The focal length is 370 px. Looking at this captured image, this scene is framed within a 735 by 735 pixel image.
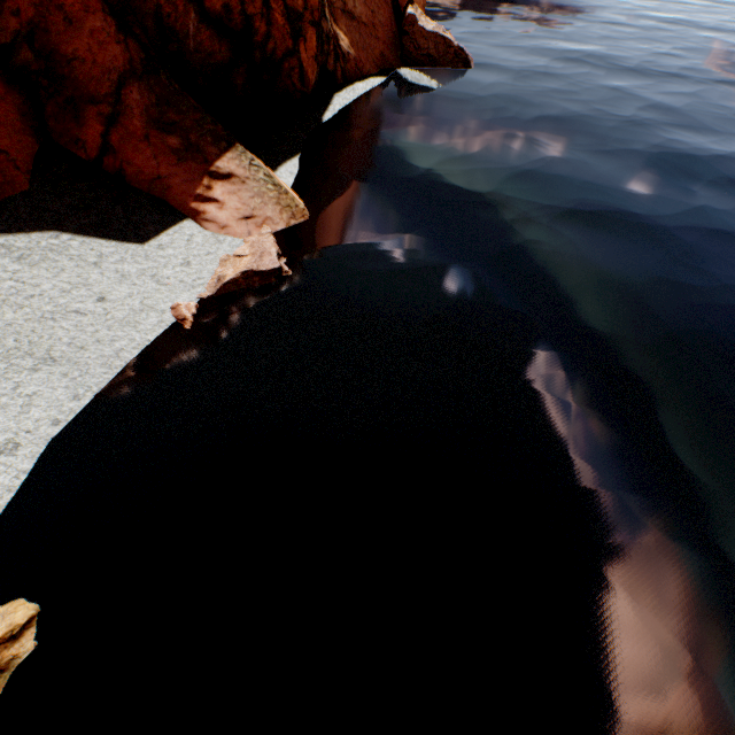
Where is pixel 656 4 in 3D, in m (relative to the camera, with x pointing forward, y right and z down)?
(51.84, 40.75, -51.28)

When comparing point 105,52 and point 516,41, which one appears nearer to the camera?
point 105,52

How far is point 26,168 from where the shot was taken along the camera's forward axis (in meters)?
9.90

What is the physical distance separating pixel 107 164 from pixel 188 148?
241 centimetres

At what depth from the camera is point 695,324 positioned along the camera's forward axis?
429 inches

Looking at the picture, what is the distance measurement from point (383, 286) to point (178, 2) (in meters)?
13.5

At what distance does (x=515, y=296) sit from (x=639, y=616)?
8.03 metres

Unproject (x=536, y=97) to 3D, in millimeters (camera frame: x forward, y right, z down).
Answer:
(23000, 10602, -16927)

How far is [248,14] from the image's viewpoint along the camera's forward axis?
50.4 ft

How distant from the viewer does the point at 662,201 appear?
15523mm

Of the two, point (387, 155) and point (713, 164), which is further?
point (713, 164)

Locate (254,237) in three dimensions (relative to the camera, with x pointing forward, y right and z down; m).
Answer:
(12.05, -3.71, -4.27)

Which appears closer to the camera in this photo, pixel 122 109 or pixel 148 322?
pixel 148 322

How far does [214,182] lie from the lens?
11.9 metres

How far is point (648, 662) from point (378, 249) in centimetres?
1143

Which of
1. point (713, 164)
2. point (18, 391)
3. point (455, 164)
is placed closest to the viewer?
point (18, 391)

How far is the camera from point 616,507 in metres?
7.38

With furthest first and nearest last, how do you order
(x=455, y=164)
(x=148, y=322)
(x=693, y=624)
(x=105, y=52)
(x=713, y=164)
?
(x=713, y=164)
(x=455, y=164)
(x=105, y=52)
(x=148, y=322)
(x=693, y=624)

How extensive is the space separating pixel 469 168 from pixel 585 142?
7816mm

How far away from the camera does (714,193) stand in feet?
53.7

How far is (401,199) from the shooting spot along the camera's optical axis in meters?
14.3

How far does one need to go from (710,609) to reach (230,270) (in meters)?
13.0

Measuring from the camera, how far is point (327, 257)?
11703 mm
